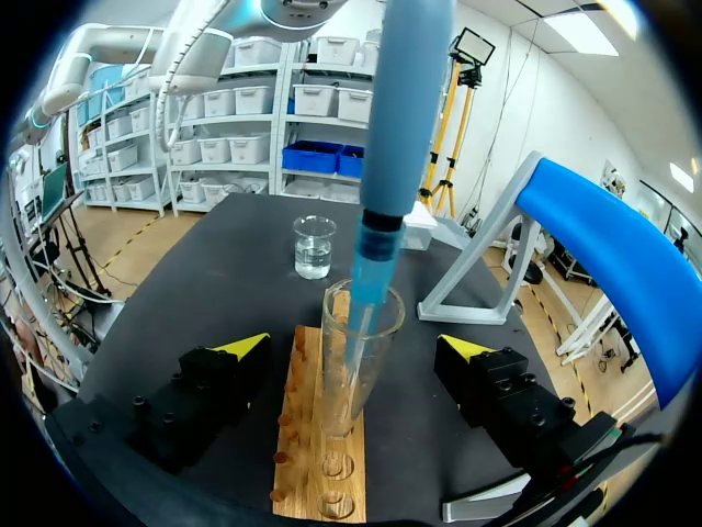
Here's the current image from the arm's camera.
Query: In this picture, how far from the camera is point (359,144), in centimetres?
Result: I'd say 203.2 cm.
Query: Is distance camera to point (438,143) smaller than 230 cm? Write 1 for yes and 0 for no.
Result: 1
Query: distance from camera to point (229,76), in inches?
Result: Point (229,76) sits about 53.2 in away.
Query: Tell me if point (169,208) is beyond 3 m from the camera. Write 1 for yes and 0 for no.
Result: 0
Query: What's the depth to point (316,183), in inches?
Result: It's about 79.0 in away.
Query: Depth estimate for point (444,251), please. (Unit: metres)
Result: Looks like 0.499 m.
